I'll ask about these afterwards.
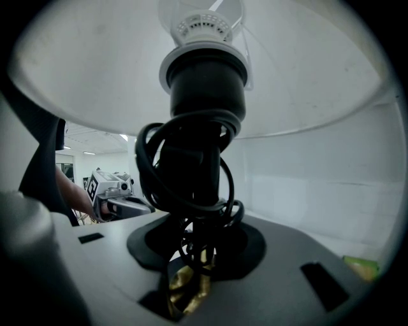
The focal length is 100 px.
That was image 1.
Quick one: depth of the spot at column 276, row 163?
38.0 centimeters
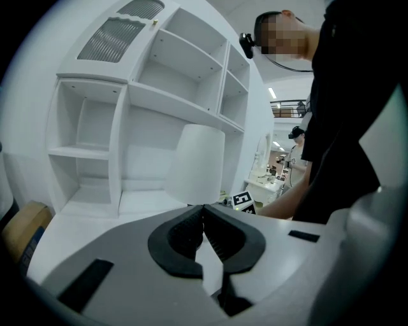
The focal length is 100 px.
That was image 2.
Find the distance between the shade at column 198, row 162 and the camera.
20.9 centimeters
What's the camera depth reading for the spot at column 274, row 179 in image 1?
39.5 centimeters
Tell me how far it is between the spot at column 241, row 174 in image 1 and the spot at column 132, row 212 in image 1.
52.0 centimeters
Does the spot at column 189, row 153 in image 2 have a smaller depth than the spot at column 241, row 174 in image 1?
yes
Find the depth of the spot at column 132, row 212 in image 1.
14.7 centimeters
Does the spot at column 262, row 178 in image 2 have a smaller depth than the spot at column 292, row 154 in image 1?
no
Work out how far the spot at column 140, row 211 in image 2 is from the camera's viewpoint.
37.7 centimeters
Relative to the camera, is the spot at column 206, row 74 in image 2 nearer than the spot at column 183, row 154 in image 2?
no
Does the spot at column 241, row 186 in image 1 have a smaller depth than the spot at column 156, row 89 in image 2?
no
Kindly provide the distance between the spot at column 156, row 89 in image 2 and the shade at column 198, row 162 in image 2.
32.3 centimeters
